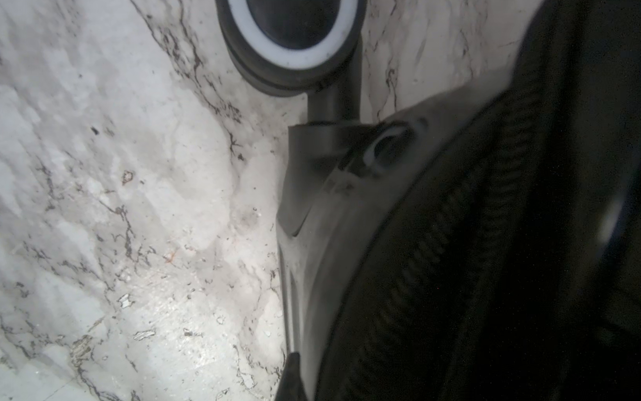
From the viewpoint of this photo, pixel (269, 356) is 17.6 cm away.
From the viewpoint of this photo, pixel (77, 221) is 11.9 cm away.
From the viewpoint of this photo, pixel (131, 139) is 12.2 cm away.
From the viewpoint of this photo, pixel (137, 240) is 13.1 cm away.
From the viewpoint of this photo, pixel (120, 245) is 12.9 cm away.
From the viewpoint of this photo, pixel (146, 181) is 12.7 cm away.
